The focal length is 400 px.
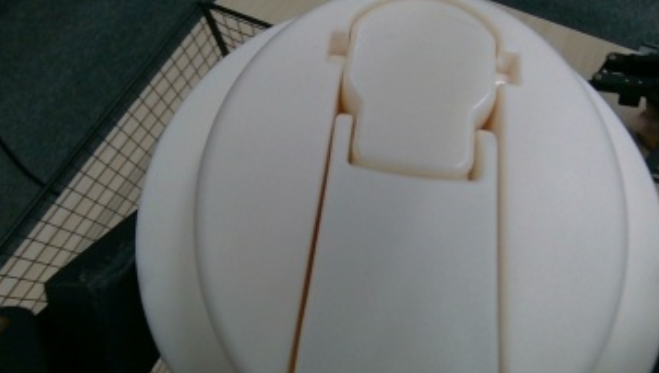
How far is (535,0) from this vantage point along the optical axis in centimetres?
122.3

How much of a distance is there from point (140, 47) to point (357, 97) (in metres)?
1.395

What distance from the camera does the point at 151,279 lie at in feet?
0.212

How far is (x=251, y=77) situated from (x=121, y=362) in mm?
51

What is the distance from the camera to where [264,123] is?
0.213 feet

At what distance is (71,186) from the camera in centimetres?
42.7

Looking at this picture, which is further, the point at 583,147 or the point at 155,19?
the point at 155,19

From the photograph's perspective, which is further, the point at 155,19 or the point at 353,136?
the point at 155,19

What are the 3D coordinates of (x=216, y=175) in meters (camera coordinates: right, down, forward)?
(-0.017, -0.002, 0.062)

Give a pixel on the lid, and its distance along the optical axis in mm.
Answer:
(407, 238), 56 mm

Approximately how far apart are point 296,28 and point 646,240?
0.069 metres

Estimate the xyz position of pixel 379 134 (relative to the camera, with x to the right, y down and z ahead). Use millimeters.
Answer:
(8, -8, 62)

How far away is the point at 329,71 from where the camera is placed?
0.068 metres

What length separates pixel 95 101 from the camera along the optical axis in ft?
3.917

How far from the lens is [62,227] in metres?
0.411

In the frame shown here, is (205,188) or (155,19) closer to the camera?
(205,188)

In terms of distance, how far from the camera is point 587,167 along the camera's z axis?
0.060m

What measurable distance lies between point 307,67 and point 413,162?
0.025m
